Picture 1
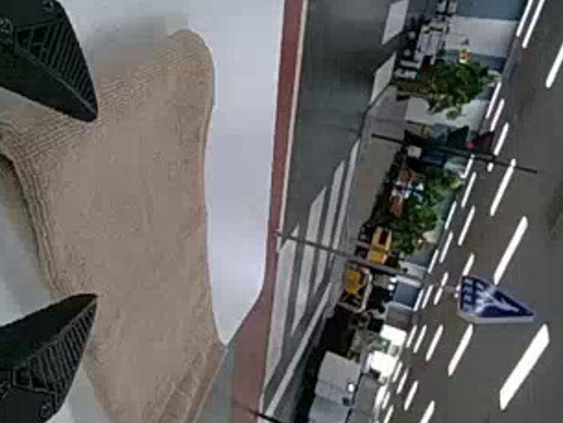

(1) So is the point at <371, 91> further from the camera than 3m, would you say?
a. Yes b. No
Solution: a. Yes
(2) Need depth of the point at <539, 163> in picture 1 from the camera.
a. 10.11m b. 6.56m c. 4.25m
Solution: b. 6.56m
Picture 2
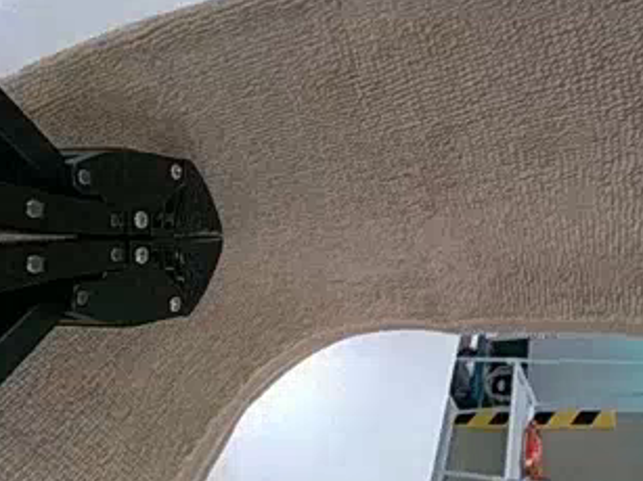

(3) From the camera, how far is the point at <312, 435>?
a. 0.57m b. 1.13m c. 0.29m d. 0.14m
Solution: c. 0.29m
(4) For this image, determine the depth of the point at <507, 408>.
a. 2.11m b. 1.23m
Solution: a. 2.11m
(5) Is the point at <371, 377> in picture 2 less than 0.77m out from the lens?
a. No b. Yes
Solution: b. Yes
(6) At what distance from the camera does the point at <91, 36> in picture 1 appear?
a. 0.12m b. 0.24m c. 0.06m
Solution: b. 0.24m
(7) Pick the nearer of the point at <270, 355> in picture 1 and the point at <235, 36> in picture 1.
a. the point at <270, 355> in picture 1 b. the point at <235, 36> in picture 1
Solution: b. the point at <235, 36> in picture 1
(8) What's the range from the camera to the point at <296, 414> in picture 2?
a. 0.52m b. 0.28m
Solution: b. 0.28m
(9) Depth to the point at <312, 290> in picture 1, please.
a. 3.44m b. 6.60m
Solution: b. 6.60m
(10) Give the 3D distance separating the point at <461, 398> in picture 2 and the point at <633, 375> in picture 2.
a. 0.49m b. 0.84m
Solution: b. 0.84m
